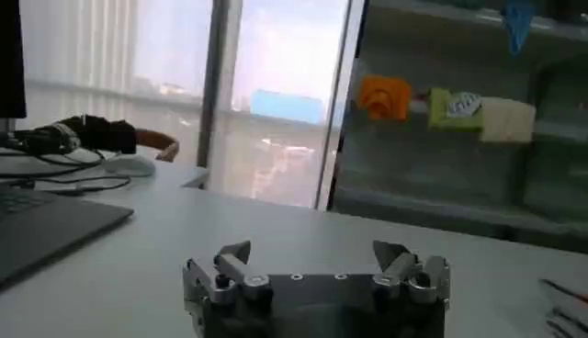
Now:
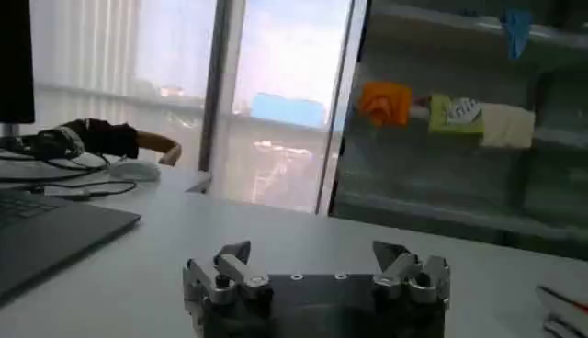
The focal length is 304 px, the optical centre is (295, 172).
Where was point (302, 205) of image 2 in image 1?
[301, 201]
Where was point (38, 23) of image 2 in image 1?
[33, 19]
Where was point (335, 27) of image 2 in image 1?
[334, 21]
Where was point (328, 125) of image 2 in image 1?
[327, 121]
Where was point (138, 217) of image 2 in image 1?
[131, 211]
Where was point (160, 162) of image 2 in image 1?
[157, 158]
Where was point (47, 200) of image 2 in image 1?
[37, 195]
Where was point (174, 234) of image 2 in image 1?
[167, 229]
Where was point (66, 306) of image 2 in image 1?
[51, 302]
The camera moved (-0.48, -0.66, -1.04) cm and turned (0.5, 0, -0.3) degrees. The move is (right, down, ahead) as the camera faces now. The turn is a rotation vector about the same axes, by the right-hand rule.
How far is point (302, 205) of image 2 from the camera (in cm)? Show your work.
In image 1: (301, 201)
Lens distortion: small
Corrected for the turn = (301, 201) rotated by (-0.5, 0, 0.3) degrees = (301, 204)
Disparity in x = 301 - 302 = -1 px, too small to triangulate
Estimated depth ≈ 179.5 cm
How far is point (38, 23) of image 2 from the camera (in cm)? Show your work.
In image 1: (33, 19)
Lens distortion: small
Corrected for the turn = (33, 19) rotated by (-0.5, 0, 0.3) degrees = (35, 21)
Disparity in x = 35 - 38 = -3 px, too small to triangulate
Estimated depth ≈ 173.2 cm
